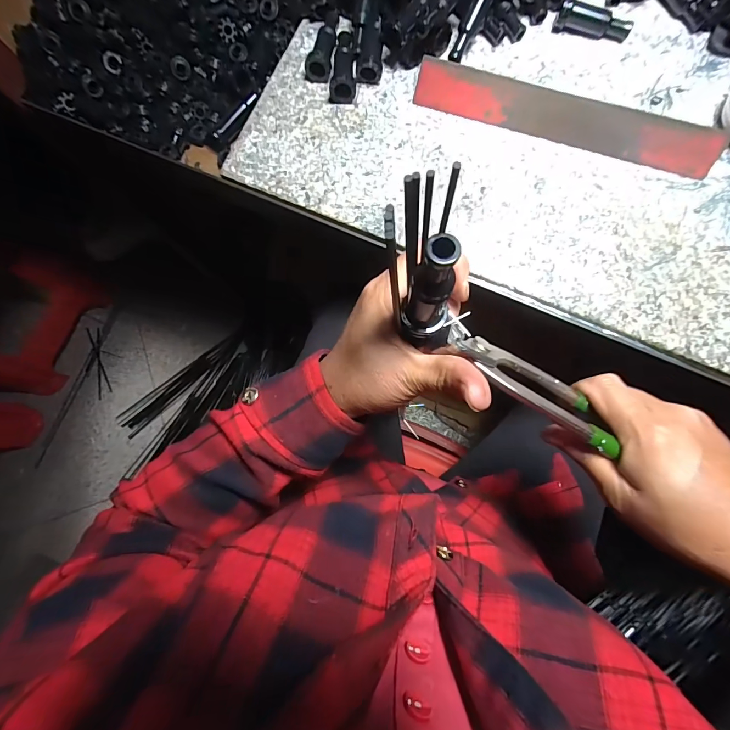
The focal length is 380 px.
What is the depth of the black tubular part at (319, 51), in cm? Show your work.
Edge pixels: (324, 25), (314, 83)
Real size ≈ 5.5 cm
Apparent size = √((324 - 314)² + (83 - 25)²) = 59 px
Distance from the camera = focal length · real size / apparent size = 380 · 5.5 / 59 = 35.4 cm
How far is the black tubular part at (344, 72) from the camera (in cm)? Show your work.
Edge pixels: (342, 31), (342, 104)
Real size ≈ 6.8 cm
Apparent size = 104 - 31 = 73 px
Distance from the camera = focal length · real size / apparent size = 380 · 6.8 / 73 = 35.4 cm
